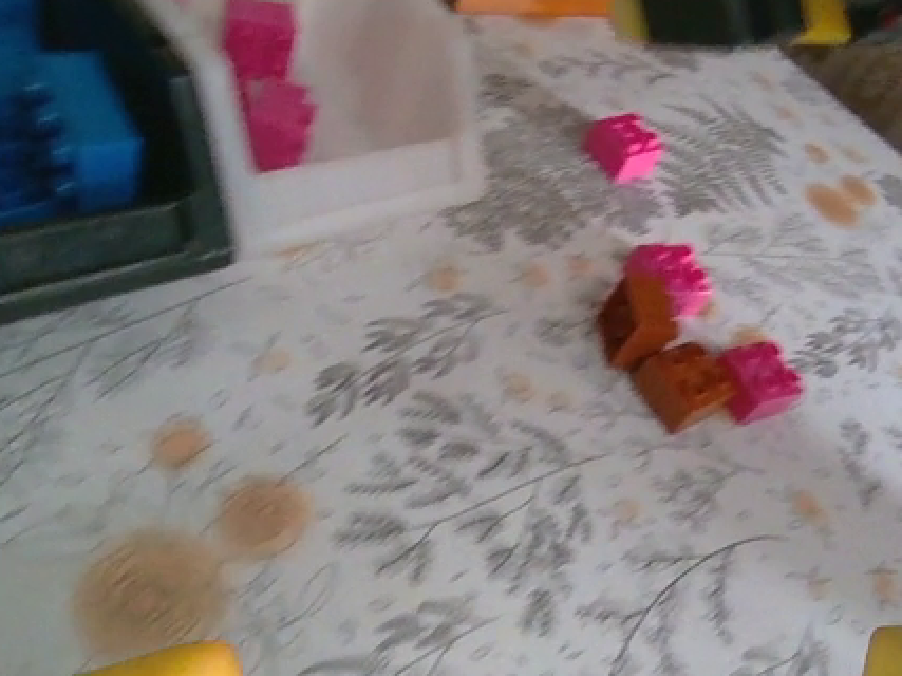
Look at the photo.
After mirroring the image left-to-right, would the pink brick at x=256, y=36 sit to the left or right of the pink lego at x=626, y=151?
right
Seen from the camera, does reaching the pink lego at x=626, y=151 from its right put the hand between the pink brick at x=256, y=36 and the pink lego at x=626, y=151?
no
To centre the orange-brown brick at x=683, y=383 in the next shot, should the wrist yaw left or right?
right
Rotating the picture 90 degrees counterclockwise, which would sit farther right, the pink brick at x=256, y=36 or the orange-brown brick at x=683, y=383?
the orange-brown brick
